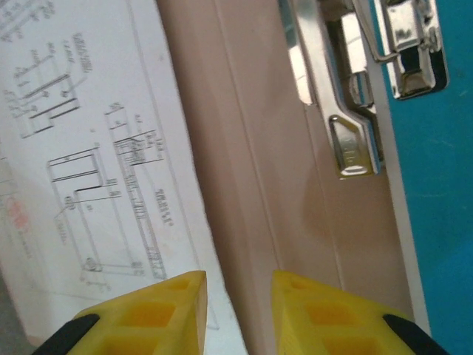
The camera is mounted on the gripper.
Lateral offset direction of the metal clip at (347, 140) relative to the TCP: left or right? Answer: Right
